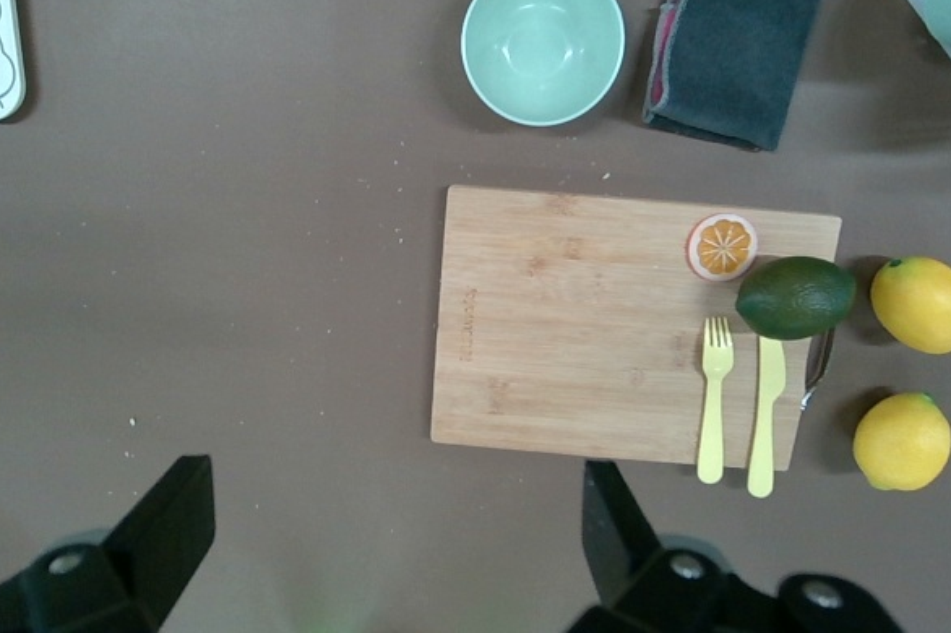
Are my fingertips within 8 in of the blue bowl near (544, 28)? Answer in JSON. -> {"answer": false}
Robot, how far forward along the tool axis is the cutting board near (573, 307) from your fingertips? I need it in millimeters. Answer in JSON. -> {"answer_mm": 377}
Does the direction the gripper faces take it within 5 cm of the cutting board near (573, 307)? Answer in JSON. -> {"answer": false}
